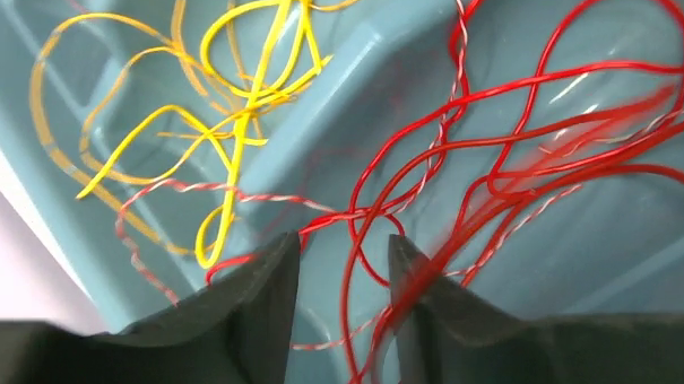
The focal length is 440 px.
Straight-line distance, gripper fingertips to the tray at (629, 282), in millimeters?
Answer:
around 127 mm
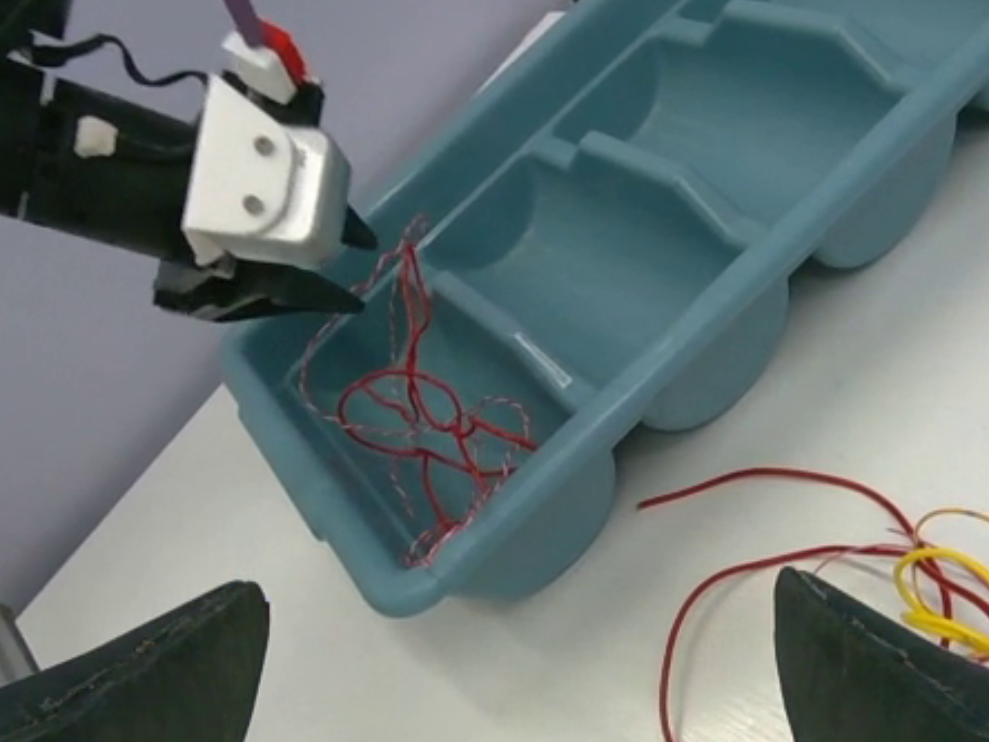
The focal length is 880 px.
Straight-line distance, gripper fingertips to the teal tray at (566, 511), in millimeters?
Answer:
around 258 mm
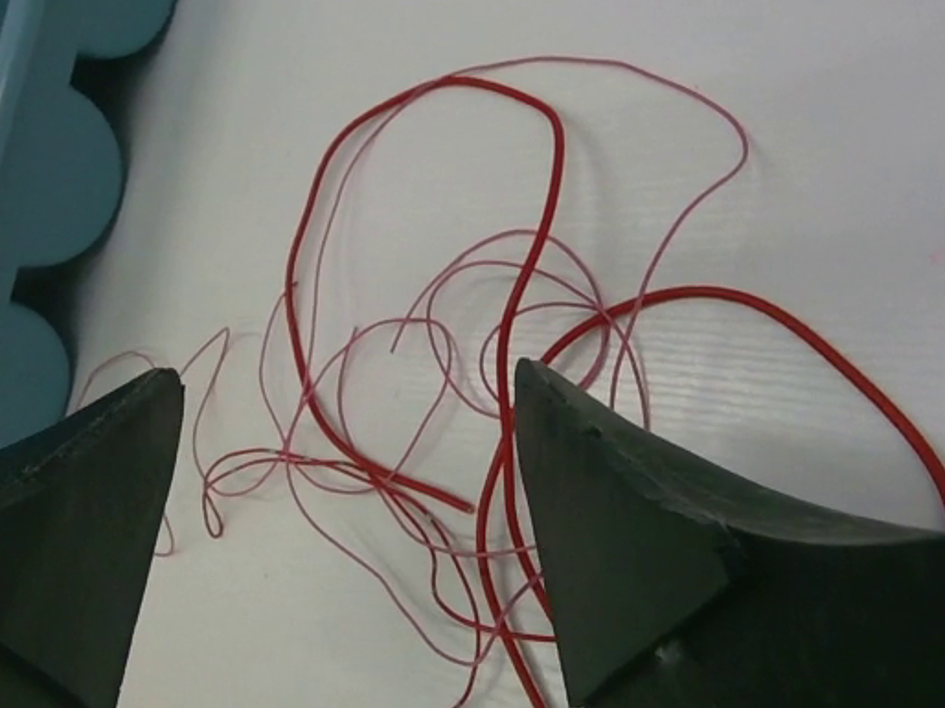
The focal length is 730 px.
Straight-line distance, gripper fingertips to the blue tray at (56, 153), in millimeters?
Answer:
around 286 mm
